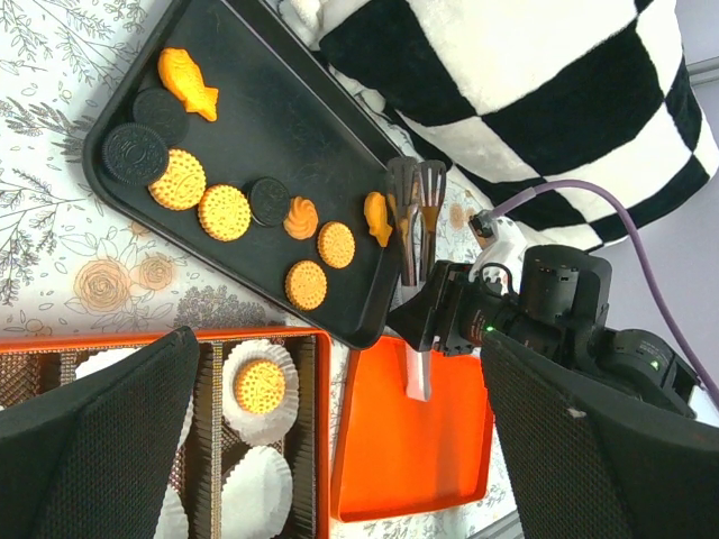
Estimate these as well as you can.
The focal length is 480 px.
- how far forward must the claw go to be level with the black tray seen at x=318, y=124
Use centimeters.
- ~36.7 centimeters.
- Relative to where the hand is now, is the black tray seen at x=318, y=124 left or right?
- Left.
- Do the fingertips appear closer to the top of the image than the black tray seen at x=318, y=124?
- No.
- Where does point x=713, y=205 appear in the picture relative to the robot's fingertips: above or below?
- Above.
